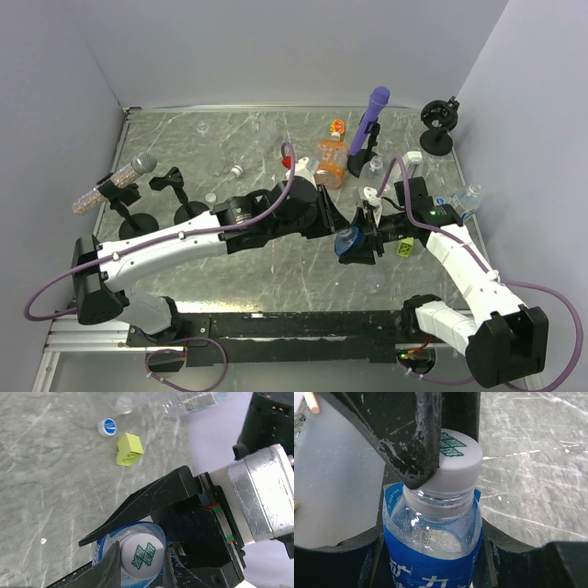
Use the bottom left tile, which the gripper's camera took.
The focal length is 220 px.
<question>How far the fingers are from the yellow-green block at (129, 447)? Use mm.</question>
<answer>300 millimeters</answer>
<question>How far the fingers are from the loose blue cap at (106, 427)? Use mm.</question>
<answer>317 millimeters</answer>
